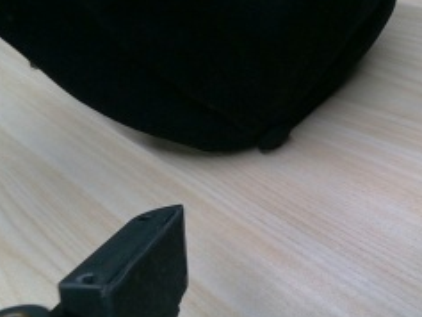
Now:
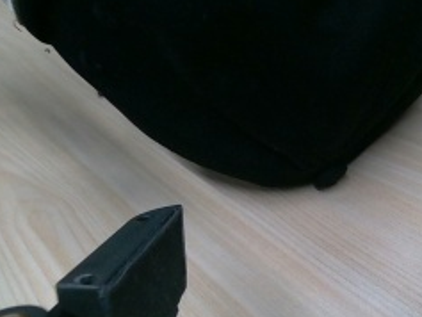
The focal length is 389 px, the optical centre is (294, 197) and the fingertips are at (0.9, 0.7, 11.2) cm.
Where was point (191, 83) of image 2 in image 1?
[115, 36]
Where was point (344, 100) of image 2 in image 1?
[281, 56]
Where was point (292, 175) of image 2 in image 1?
[233, 137]
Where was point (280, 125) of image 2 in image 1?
[215, 83]
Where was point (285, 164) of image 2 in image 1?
[224, 125]
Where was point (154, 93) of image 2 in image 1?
[77, 50]
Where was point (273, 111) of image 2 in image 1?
[206, 67]
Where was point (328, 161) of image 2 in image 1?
[269, 121]
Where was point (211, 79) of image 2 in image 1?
[136, 31]
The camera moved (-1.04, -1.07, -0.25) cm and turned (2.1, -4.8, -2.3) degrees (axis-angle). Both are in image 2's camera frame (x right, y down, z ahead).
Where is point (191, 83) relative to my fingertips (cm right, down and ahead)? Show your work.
Same point in image 1: (115, 36)
Lens distortion: small
Without the rotation = (115, 36) rotated by (-2.1, 4.8, 2.3) degrees = (161, 51)
Disparity in y = 51 - 83 = -32 px
Pixels from centre = 51 - 197 = -146 px
Depth = (focal length · move down - pixels from centre · move ahead) / disparity = (389 · (-1.07) - (-146) · (-0.25)) / (-32) = (-416.23 - 36.5) / (-32) = -452.73 / (-32) = 14.1 cm
Right of the camera = (x - centre x) · depth / focal length = (191 - 294) · 14.1 / 389 = -3.7 cm
Down from the camera = (y - centre y) · depth / focal length = (83 - 197) · 14.1 / 389 = -4.1 cm
From the fingertips = (right, down, depth) - fingertips = (-3.7, -4.1, 14.1) - (0.9, 0.7, 11.2) = (-4.6, -4.8, 2.9) cm
Between the fingers? no
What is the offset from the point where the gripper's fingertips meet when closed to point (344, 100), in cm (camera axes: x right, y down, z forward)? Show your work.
Same point in image 1: (281, 56)
Lens distortion: small
Without the rotation = (281, 56) rotated by (-2.1, 4.8, 2.3) degrees = (319, 72)
Disparity in y = 72 - 100 = -28 px
Pixels from centre = 72 - 197 = -125 px
Depth = (focal length · move down - pixels from centre · move ahead) / disparity = (389 · (-1.07) - (-125) · (-0.25)) / (-28) = (-416.23 - 31.25) / (-28) = -447.48 / (-28) = 16.0 cm
Right of the camera = (x - centre x) · depth / focal length = (344 - 294) · 16.0 / 389 = 2.1 cm
Down from the camera = (y - centre y) · depth / focal length = (100 - 197) · 16.0 / 389 = -4.0 cm
From the fingertips = (right, down, depth) - fingertips = (2.1, -4.0, 16.0) - (0.9, 0.7, 11.2) = (1.2, -4.7, 4.8) cm
Between the fingers? no
